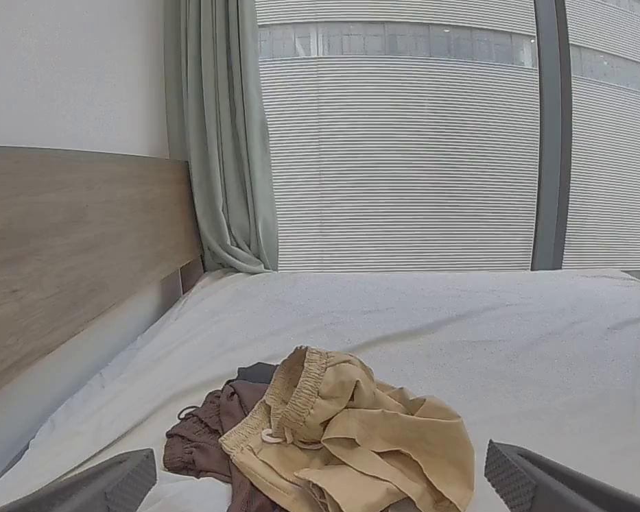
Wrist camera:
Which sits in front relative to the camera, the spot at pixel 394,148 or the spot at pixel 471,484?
spot at pixel 471,484
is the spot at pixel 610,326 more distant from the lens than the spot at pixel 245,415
Yes.
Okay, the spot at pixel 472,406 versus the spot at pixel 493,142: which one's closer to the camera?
spot at pixel 472,406
